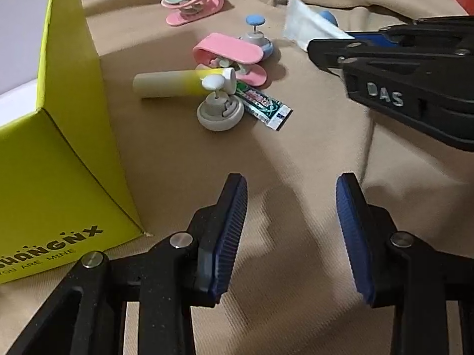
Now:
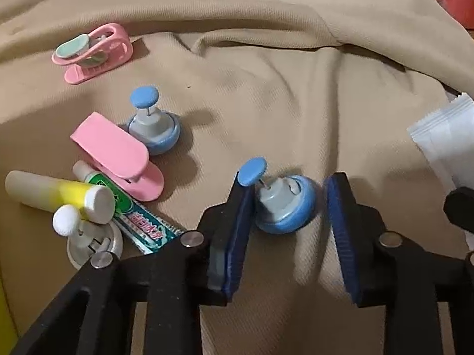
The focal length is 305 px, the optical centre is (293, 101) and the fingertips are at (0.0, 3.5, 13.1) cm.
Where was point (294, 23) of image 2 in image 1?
out of view
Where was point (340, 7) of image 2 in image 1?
out of view
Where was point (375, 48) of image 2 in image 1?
[393, 8]
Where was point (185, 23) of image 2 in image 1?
out of view
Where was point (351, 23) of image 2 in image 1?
out of view
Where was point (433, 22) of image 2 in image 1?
out of view
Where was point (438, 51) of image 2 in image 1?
[437, 12]
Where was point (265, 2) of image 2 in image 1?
out of view
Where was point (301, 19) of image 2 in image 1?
out of view
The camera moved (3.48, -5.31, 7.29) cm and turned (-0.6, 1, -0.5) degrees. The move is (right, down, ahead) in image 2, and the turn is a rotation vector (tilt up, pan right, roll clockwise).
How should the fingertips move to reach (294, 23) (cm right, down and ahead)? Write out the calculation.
Match in image 1: out of view, so can't triangulate
Depth by eye ≈ 17.8 cm
Right of the camera ≈ 0.1 cm
Down from the camera ≈ -4.7 cm
From the fingertips = (right, down, depth) − fingertips = (0.1, -4.7, 17.8) − (0.0, 3.5, 13.1) = (0.1, -8.2, 4.7) cm
Between the fingers? no
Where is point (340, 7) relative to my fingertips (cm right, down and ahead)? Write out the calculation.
Match in image 1: out of view, so can't triangulate
Depth by eye ≈ 19.6 cm
Right of the camera ≈ 3.2 cm
Down from the camera ≈ -6.3 cm
From the fingertips = (right, down, depth) − fingertips = (3.2, -6.3, 19.6) − (0.0, 3.5, 13.1) = (3.2, -9.8, 6.5) cm
Between the fingers? no
